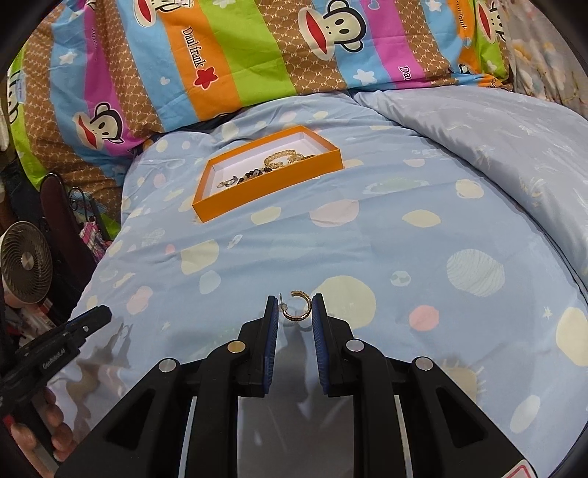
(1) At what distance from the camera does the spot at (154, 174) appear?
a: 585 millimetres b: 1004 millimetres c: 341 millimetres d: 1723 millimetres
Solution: a
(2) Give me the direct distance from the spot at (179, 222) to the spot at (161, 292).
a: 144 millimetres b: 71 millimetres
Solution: a
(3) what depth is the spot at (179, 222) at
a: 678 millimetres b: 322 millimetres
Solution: b
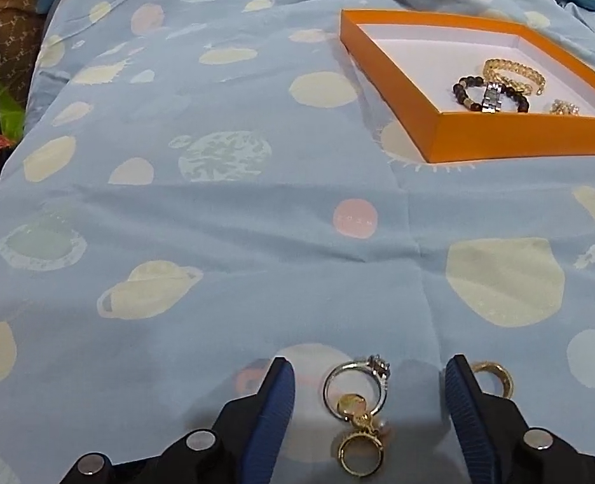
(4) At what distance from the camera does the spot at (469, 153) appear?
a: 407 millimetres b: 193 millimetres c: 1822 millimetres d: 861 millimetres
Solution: b
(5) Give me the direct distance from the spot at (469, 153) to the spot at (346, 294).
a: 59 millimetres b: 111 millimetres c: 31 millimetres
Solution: b
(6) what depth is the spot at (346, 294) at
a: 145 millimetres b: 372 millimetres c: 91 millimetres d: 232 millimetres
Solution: a
